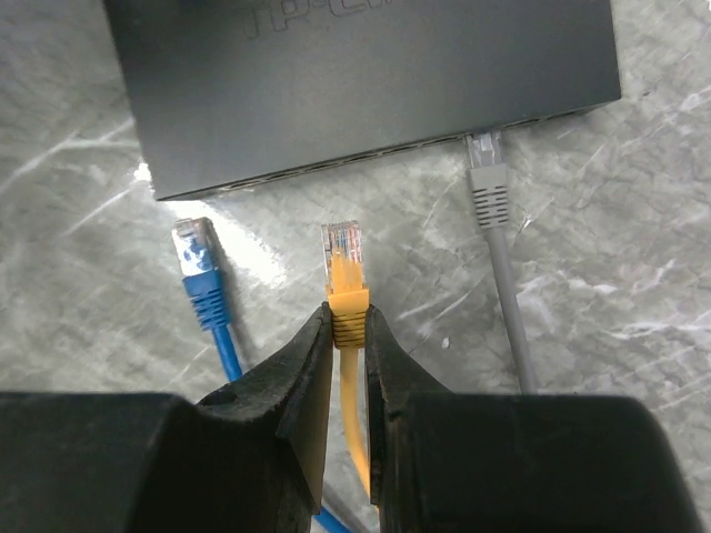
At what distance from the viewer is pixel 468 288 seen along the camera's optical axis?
17.5 cm

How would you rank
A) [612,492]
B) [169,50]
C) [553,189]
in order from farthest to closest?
[553,189]
[169,50]
[612,492]

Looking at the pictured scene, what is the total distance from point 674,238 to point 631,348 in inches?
1.82

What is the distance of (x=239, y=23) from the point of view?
0.460 ft

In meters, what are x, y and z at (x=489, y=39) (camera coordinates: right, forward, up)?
(0.040, 0.137, 0.071)

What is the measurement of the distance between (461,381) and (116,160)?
0.548ft

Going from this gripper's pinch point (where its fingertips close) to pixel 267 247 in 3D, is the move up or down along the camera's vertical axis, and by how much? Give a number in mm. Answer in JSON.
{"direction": "up", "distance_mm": 25}

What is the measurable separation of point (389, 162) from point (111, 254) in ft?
0.396

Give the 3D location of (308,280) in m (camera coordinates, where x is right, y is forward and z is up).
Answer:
(-0.023, 0.178, -0.007)

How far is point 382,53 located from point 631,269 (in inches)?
4.92

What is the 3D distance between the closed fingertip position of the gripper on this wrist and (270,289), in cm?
4.5

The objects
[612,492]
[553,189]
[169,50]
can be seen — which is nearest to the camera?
[612,492]

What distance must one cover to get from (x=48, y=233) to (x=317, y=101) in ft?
0.424

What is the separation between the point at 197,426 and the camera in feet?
0.133

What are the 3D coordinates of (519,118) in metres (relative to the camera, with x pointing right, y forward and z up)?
(0.050, 0.141, 0.047)

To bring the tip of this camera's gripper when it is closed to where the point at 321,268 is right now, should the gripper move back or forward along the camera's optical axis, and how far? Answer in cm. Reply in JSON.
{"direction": "forward", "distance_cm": 2.8}

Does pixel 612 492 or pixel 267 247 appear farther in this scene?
pixel 267 247

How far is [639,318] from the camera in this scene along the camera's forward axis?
0.173 m

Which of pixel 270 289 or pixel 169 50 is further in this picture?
pixel 270 289

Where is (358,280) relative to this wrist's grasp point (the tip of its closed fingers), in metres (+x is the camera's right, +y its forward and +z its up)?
(0.004, -0.012, 0.013)

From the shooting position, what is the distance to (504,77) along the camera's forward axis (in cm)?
13.9

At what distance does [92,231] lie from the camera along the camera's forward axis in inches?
7.08

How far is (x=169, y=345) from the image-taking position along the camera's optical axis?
0.186 metres

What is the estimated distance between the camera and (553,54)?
0.137 m

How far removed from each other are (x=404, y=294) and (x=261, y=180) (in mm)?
71

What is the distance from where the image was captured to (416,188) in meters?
0.170

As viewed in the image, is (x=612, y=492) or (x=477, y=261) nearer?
(x=612, y=492)
